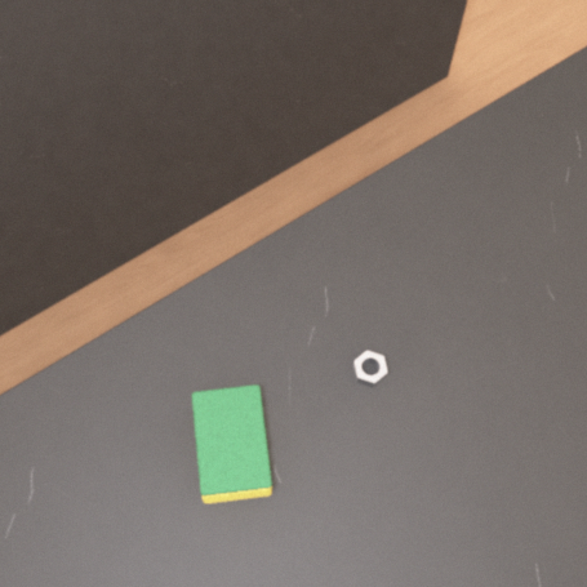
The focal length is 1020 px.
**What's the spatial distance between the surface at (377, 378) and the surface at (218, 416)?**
139 millimetres.

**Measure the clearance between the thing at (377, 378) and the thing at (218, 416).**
84 millimetres.

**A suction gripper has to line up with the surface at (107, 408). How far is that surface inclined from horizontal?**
0°.

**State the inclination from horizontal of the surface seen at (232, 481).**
0°.

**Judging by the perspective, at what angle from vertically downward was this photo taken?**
24°.

